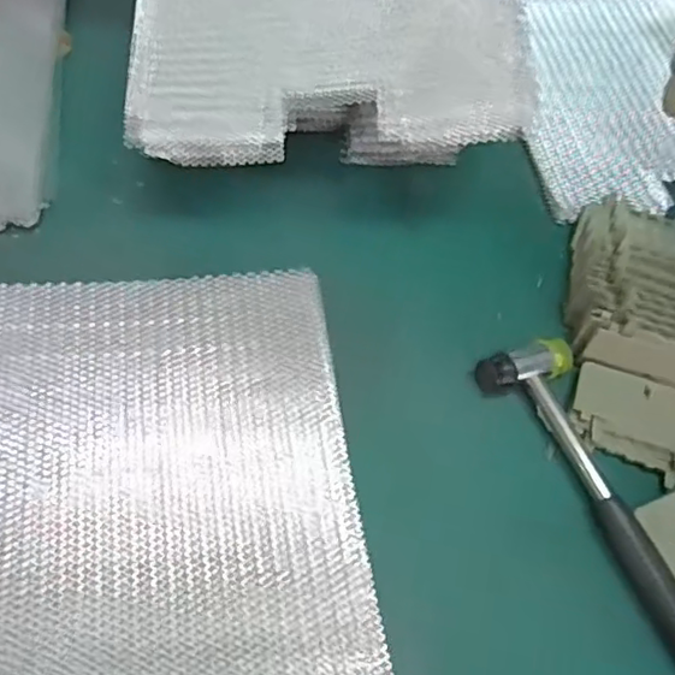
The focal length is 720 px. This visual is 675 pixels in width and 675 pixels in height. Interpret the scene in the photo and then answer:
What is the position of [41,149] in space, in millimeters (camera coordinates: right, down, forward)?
(-225, -142, 537)

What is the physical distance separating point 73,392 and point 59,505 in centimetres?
7.8

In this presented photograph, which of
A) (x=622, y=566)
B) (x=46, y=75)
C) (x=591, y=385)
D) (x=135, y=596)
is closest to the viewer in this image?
(x=135, y=596)

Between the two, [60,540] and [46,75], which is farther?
[46,75]

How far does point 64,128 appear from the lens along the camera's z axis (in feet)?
1.820

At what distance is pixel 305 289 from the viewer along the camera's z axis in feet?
1.711

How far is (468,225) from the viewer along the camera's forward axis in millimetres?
588

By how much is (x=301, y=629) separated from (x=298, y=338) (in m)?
0.194

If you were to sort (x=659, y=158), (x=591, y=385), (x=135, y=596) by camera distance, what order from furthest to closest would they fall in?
(x=659, y=158) → (x=591, y=385) → (x=135, y=596)

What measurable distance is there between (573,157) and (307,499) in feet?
1.226

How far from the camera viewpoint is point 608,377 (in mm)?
507

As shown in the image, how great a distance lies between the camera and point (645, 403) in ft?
1.632

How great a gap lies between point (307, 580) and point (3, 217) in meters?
0.333

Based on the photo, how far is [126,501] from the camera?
1.359 feet

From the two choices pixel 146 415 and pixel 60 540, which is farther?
pixel 146 415

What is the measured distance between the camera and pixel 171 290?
503 mm

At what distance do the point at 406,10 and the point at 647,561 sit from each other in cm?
39.0

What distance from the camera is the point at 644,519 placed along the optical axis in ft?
1.492

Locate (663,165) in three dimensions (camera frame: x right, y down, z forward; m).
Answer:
(0.267, -0.141, 0.641)

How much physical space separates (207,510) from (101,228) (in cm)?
23.8

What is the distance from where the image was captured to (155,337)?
483 mm

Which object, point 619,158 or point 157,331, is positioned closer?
point 157,331

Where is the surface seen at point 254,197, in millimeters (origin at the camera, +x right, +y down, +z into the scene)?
(-67, -110, 578)
